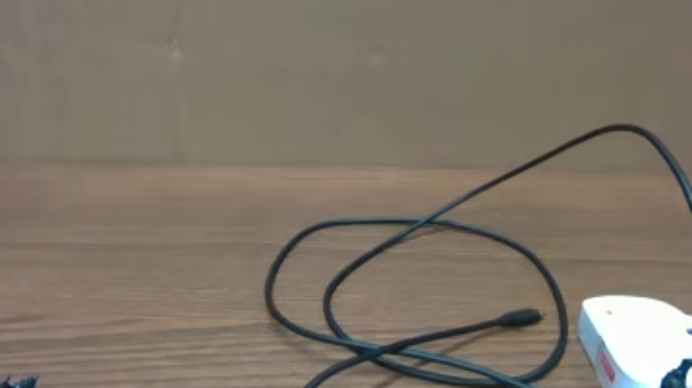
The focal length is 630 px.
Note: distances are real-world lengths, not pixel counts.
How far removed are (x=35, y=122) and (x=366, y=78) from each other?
337 millimetres

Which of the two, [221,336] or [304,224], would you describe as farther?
[304,224]

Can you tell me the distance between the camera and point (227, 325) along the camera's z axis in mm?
409

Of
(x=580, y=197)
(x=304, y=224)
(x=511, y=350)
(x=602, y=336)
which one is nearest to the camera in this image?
(x=602, y=336)

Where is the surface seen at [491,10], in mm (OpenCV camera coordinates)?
(134, -168, 572)

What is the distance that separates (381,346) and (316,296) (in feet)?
0.248

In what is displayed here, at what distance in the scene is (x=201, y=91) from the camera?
613 mm

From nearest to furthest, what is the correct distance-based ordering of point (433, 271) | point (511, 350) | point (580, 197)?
1. point (511, 350)
2. point (433, 271)
3. point (580, 197)

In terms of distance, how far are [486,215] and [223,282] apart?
0.772 feet

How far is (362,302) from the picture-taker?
16.99 inches

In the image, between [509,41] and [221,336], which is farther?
[509,41]

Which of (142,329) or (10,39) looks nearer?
(142,329)

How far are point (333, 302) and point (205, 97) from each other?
0.282m

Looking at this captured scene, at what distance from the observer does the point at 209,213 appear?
54.8cm

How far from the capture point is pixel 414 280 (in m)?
0.454

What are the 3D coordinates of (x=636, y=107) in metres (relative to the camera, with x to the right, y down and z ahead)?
(0.283, -0.085, 0.608)

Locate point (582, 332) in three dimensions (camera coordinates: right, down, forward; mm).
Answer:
(145, 85, 385)

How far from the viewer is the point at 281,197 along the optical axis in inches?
22.54

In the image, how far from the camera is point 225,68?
0.603 meters

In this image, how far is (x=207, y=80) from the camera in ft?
1.997

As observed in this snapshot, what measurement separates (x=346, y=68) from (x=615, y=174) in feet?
0.945

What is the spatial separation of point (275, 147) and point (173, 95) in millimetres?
113

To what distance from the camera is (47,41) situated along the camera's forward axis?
0.598m
